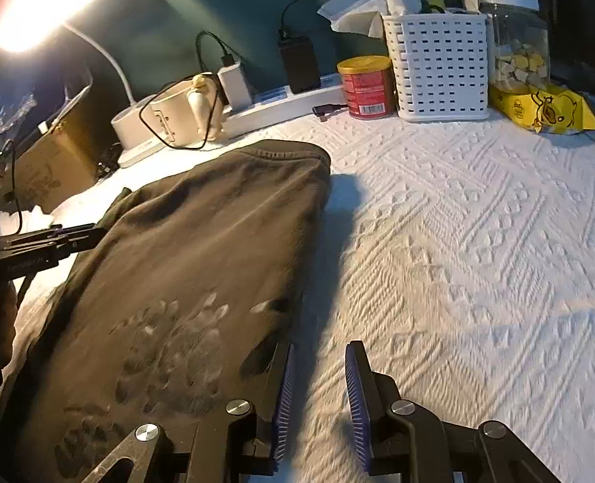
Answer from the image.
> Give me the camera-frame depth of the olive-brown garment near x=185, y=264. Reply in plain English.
The depth is 20.2 centimetres.
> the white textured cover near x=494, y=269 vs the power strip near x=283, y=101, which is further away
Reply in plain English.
The power strip is further away.
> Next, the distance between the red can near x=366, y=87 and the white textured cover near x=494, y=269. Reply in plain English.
22.3 centimetres or so.
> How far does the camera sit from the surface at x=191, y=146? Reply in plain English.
Roughly 39.0 centimetres from the viewpoint.
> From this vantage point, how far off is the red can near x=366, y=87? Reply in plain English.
About 27.9 centimetres.
